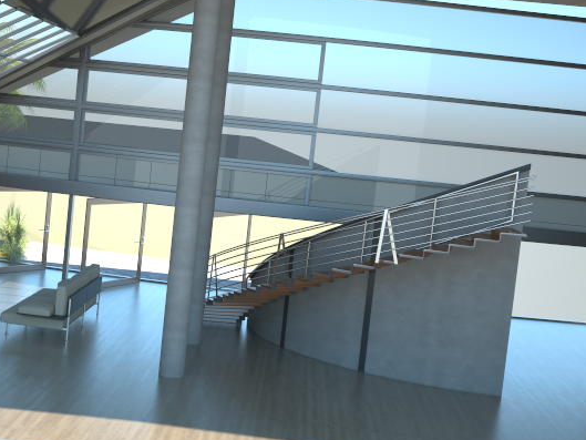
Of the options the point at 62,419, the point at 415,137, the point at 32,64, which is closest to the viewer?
the point at 62,419

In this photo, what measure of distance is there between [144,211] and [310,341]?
6846 millimetres

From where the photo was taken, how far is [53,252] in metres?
25.2

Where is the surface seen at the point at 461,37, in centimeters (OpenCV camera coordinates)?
(347, -379, 2068)

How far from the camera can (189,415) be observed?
41.7 ft

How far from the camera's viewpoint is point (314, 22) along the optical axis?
20295mm

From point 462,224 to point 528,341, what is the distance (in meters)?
6.00

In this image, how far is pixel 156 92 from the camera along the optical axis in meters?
20.4

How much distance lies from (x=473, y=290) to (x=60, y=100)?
989 centimetres

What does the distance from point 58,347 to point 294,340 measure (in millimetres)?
4109

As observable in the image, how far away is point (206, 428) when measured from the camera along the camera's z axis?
1224 centimetres

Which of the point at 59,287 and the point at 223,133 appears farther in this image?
the point at 223,133

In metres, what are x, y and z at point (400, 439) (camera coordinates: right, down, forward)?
(1.36, 2.80, 12.81)

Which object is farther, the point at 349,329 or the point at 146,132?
the point at 146,132

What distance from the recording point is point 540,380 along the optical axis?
17170 mm

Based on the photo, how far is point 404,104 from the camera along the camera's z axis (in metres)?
20.6

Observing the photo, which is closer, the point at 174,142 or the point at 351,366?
the point at 351,366

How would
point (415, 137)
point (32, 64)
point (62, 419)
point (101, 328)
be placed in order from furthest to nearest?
point (415, 137)
point (32, 64)
point (101, 328)
point (62, 419)

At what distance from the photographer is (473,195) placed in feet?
50.9

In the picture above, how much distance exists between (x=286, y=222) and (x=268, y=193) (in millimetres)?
20774

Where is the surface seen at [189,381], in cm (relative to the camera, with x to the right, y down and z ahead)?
(-150, 236, 1431)

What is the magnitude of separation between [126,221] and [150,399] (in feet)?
29.2

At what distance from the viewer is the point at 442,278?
51.4 feet
